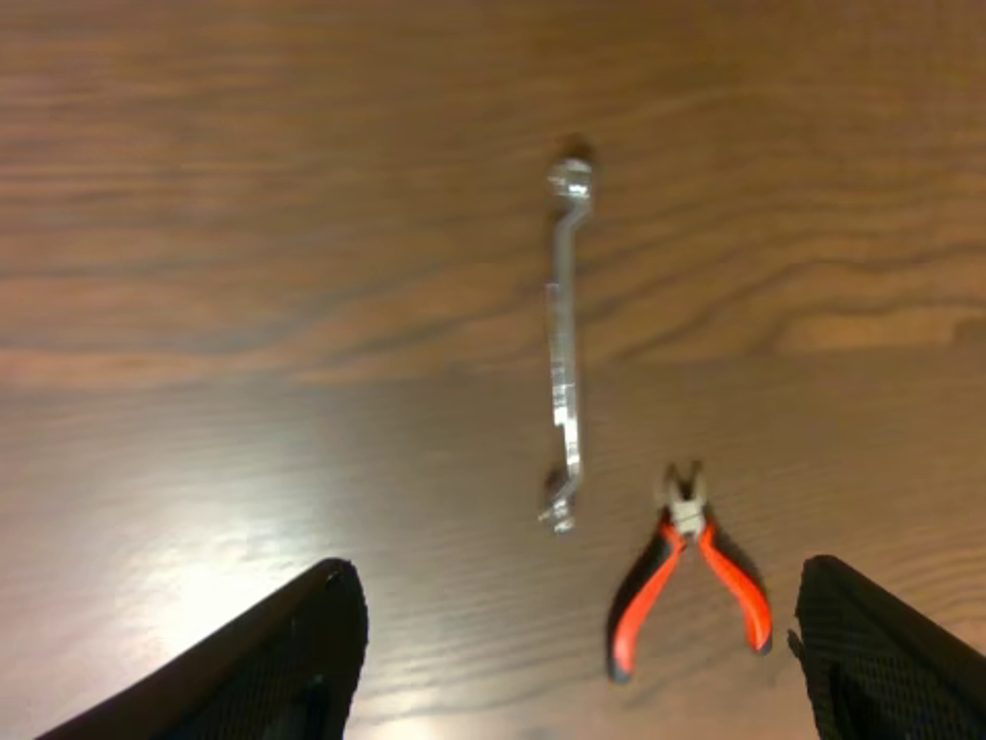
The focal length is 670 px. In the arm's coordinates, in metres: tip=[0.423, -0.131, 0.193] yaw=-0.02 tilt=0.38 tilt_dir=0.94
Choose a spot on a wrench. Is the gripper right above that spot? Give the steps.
Wrench: pixel (572, 173)
Going straight down, the gripper lands at: (466, 391)
Error right in the picture ≈ 0.046 m
Error up in the picture ≈ 0.095 m
Picture right, in the arm's axes = (cos(yaw), sin(yaw)) = (cos(-0.02), sin(-0.02)) = (1.000, -0.020)
Picture up, in the arm's axes = (-sin(yaw), cos(yaw)) = (0.020, 1.000)
Move = error right × picture right + error up × picture up = 0.046 × (1.000, -0.020) + 0.095 × (0.020, 1.000) = (0.048, 0.094) m
New position = tip + move = (0.423, -0.131) + (0.048, 0.094) = (0.471, -0.037) m
Length of the move = √(0.048² + 0.094²) = 0.106 m
Lined up (within 0.02 m)? 0.106 ≥ 0.02, so no
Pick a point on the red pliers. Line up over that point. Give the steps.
Red pliers: pixel (687, 525)
Going straight down, the gripper lands at: (466, 391)
Error right in the picture ≈ 0.102 m
Error up in the picture ≈ -0.065 m
Picture right, in the arm's axes = (cos(yaw), sin(yaw)) = (cos(-0.02), sin(-0.02)) = (1.000, -0.020)
Picture up, in the arm's axes = (-sin(yaw), cos(yaw)) = (0.020, 1.000)
Move = error right × picture right + error up × picture up = 0.102 × (1.000, -0.020) + (-0.065) × (0.020, 1.000) = (0.101, -0.067) m
New position = tip + move = (0.423, -0.131) + (0.101, -0.067) = (0.524, -0.198) m
Length of the move = √(0.101² + (-0.067)²) = 0.121 m
Lined up before the move (within 0.02 m)? 0.121 ≥ 0.02, so no
